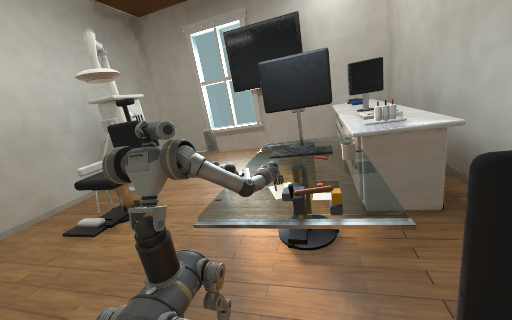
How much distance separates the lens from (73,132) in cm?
441.0

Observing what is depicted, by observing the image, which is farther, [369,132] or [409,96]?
[409,96]

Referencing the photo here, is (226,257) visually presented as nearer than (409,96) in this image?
Yes

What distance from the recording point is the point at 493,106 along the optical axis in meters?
2.098

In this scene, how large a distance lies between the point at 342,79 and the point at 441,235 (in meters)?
4.294

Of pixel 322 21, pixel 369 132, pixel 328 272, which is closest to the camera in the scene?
pixel 328 272

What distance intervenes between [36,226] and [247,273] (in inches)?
153.56

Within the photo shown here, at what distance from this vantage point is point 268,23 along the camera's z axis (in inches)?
199.99

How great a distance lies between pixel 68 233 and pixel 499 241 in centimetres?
408.7

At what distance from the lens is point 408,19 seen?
3793 mm

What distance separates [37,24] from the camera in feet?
13.096

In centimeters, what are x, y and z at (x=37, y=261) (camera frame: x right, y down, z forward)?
(-253.5, 117.7, 256.0)

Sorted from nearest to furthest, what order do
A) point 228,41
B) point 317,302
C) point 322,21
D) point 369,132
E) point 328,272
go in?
point 317,302 → point 328,272 → point 369,132 → point 322,21 → point 228,41

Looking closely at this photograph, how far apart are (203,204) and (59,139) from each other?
10.609ft

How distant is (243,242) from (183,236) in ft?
2.522

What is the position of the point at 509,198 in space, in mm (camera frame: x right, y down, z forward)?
(578, 88, 503)

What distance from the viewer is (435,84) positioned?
10.192 ft

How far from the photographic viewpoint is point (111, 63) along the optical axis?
17.585ft

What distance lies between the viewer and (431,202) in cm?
217.2

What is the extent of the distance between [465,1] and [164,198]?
4.696 m

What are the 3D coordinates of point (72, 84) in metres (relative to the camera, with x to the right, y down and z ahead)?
(-3.717, -1.529, 4.470)

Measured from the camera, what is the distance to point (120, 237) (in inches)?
108.82

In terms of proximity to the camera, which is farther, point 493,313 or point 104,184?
point 104,184
